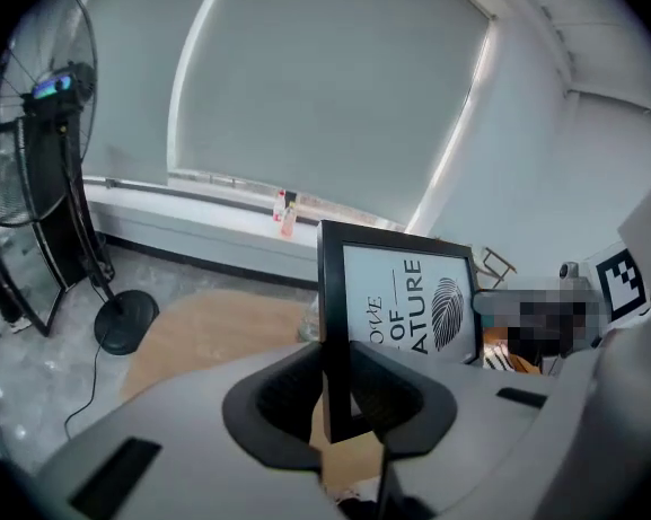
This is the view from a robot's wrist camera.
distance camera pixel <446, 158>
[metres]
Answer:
1.070
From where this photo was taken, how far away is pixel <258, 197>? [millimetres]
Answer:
1438
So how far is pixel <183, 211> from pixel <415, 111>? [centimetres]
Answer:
186.9
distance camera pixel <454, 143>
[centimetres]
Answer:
98.9
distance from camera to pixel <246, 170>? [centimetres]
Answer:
109.3
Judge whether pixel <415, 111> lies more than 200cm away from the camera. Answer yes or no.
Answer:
no
